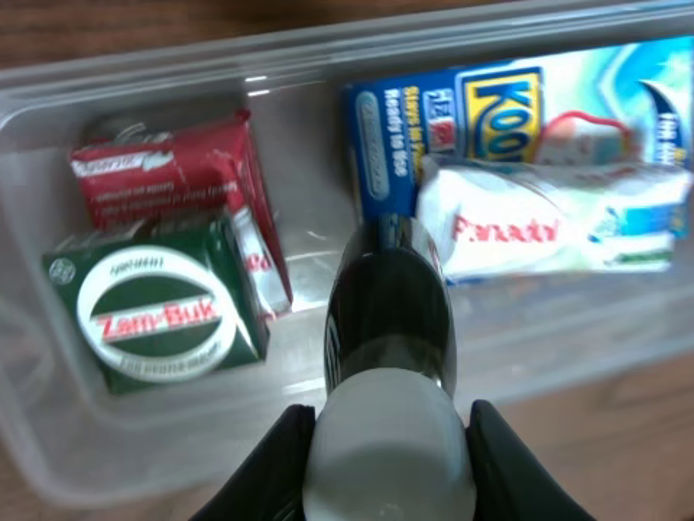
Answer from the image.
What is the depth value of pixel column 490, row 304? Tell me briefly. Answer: 0.270m, roughly.
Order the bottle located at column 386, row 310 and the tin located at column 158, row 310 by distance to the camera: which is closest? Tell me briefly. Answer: Closer: the bottle
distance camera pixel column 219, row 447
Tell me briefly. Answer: Its depth is about 0.272m.
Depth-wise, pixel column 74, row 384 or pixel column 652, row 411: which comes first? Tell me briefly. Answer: Pixel column 74, row 384 is closer.
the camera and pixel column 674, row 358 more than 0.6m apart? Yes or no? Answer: no
